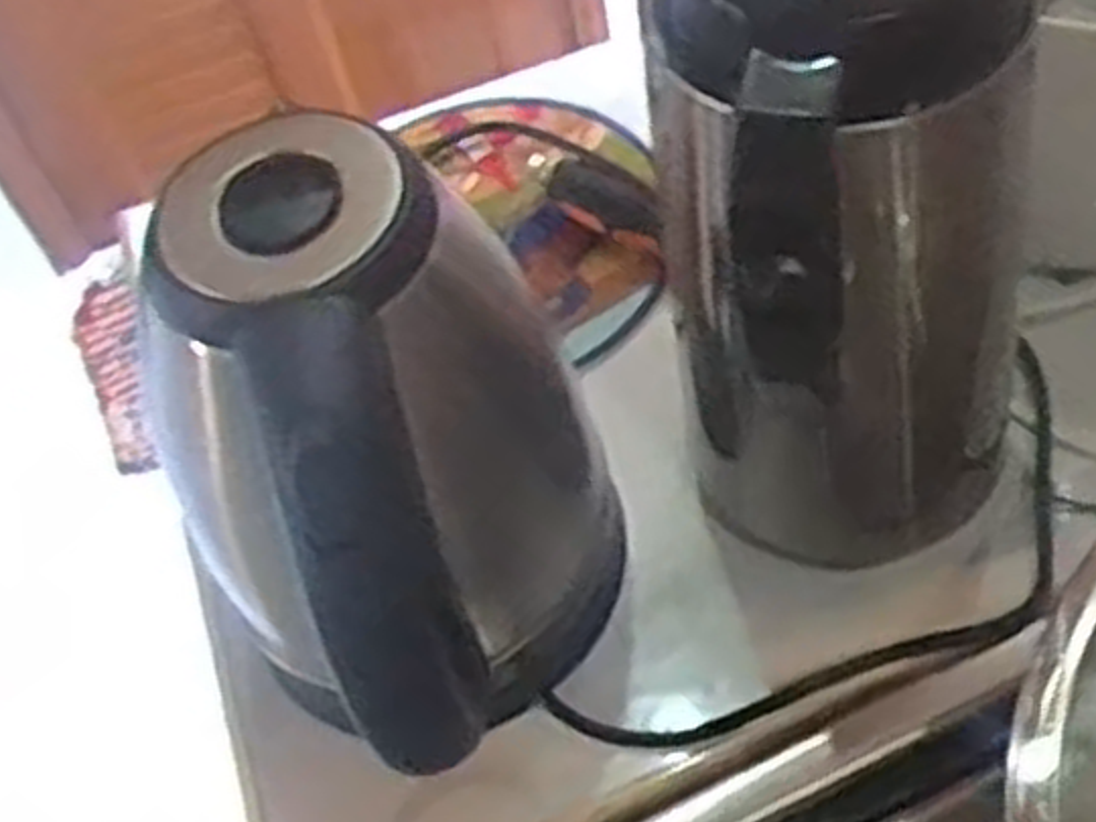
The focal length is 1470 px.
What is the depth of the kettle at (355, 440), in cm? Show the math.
Edge pixels: (222, 134), (514, 715)
True size ≈ 22.6 cm
Apparent size = √((514 - 222)² + (715 - 134)²) = 650 px
Depth = focal length × true size / apparent size = 1470 × 22.6 / 650 = 51.1 cm
